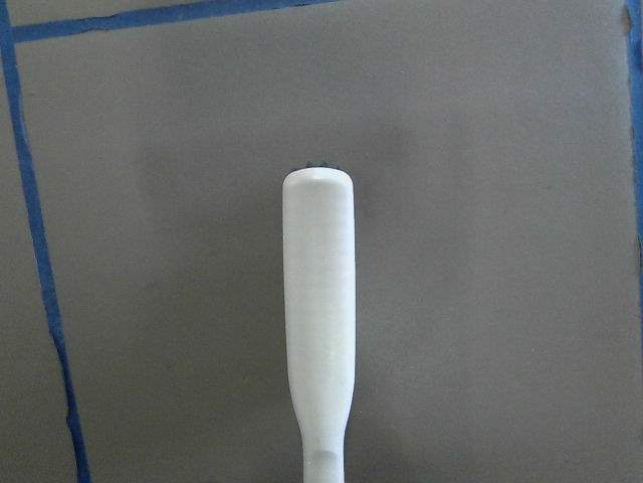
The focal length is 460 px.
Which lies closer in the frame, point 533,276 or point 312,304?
point 312,304

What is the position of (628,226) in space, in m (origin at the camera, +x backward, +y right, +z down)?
(-0.315, 0.208, -0.009)

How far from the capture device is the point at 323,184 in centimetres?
25.2

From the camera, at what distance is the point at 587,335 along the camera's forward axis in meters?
0.323

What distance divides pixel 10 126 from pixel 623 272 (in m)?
0.424

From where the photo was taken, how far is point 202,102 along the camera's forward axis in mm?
305

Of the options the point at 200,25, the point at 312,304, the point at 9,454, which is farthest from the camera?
the point at 9,454

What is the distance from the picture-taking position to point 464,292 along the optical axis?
319 mm

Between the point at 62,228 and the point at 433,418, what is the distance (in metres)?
0.287

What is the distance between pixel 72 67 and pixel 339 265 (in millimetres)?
218

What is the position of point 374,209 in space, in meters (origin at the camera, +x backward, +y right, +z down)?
(-0.313, 0.035, -0.020)

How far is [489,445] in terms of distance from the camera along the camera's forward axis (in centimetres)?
33.1

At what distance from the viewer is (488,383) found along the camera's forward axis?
12.86 inches

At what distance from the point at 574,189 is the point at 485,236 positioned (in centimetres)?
6.7

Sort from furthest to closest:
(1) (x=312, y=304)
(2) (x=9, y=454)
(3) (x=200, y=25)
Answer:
(2) (x=9, y=454) > (3) (x=200, y=25) > (1) (x=312, y=304)

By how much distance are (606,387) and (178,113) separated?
35.0 cm

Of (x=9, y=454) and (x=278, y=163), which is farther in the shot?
(x=9, y=454)

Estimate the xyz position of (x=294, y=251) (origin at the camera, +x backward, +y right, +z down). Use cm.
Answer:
(-25.6, -1.5, 0.6)

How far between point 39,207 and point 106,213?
4.5 centimetres

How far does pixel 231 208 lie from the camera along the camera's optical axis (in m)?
0.312

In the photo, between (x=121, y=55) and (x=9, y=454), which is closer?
(x=121, y=55)

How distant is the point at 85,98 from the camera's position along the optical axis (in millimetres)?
304

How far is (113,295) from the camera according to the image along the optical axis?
1.045 feet
